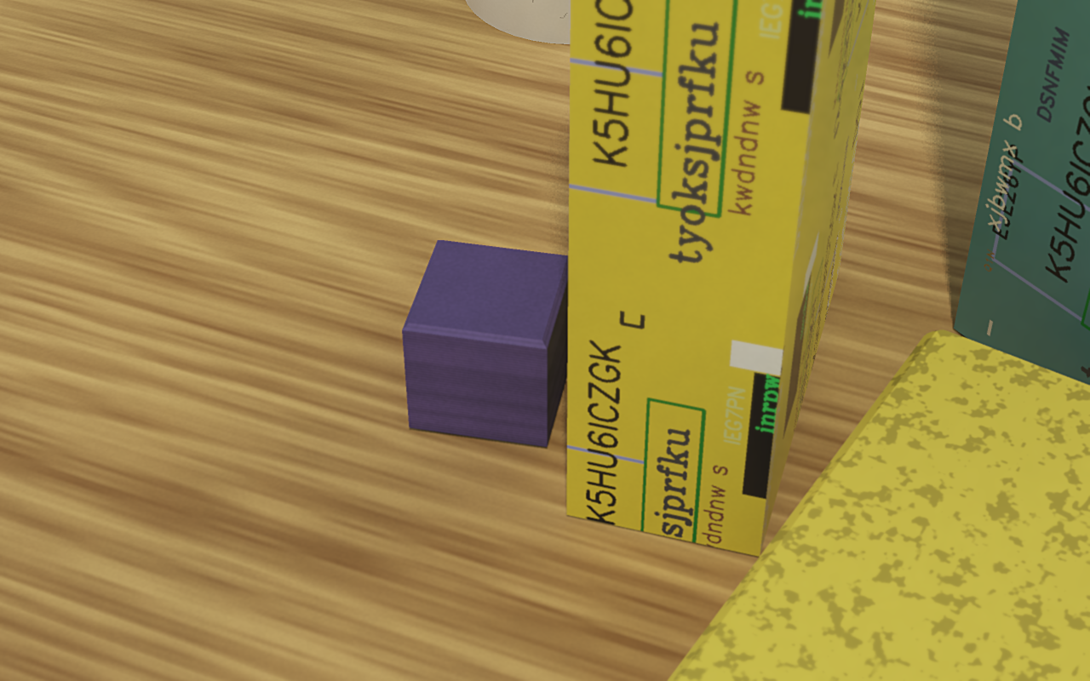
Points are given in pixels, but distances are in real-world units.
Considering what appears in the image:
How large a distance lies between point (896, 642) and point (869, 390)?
101 millimetres

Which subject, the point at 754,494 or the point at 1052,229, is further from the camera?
the point at 1052,229

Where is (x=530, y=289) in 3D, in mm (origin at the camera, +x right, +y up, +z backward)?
(-3, 10, -342)

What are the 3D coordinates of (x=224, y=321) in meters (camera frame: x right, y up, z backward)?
(-0.067, 0.004, -0.377)

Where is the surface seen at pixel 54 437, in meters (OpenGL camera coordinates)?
(-0.095, -0.019, -0.352)

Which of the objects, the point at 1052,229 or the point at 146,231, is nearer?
the point at 1052,229

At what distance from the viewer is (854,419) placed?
1.164ft

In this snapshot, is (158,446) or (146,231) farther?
(146,231)

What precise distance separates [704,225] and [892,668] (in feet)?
0.239

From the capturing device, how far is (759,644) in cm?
26.7

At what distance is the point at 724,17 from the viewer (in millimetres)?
257

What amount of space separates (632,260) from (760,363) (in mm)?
28

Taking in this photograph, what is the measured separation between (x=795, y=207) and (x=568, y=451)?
0.072m

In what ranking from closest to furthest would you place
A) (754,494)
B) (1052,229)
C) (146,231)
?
(754,494), (1052,229), (146,231)

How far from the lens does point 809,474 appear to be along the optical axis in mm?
344

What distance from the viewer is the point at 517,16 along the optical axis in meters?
0.455

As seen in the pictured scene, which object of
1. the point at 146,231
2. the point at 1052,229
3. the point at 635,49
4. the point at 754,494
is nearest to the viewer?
the point at 635,49

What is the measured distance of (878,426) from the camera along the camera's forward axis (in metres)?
0.301

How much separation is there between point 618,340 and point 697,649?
0.193ft

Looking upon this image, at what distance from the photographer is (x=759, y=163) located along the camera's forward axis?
0.271 m

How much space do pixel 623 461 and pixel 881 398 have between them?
47mm

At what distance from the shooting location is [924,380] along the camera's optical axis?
31.0 centimetres

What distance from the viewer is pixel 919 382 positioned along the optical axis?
1.015 ft
